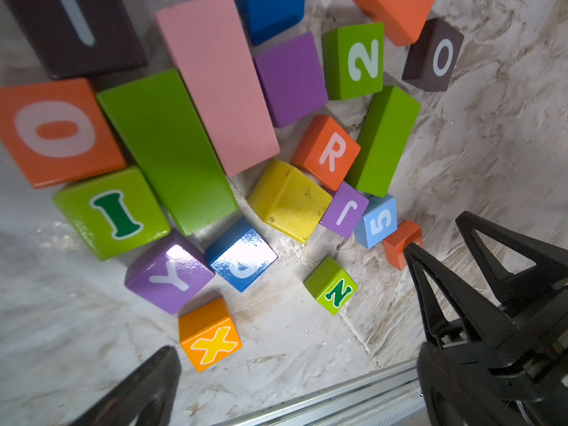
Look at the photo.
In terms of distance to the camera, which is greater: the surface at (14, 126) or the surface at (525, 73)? The surface at (525, 73).
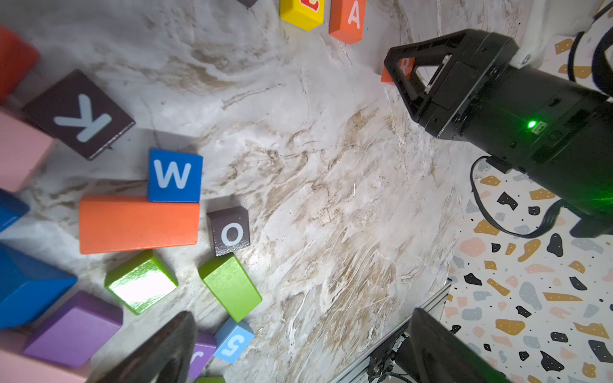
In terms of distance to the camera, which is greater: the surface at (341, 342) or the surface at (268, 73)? The surface at (341, 342).
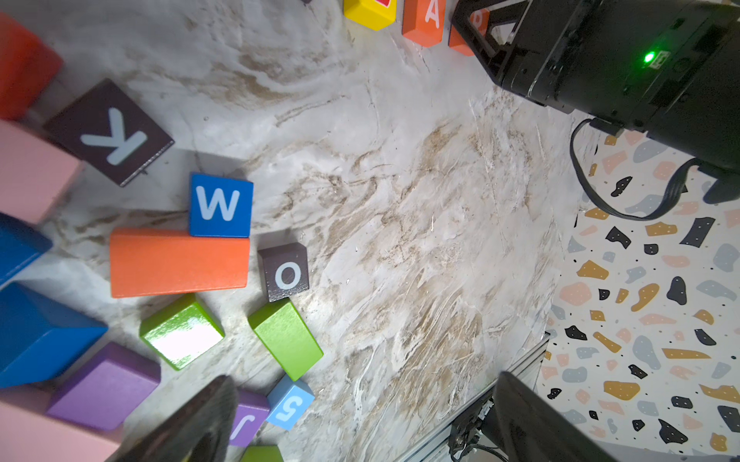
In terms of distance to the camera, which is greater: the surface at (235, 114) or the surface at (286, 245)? The surface at (286, 245).
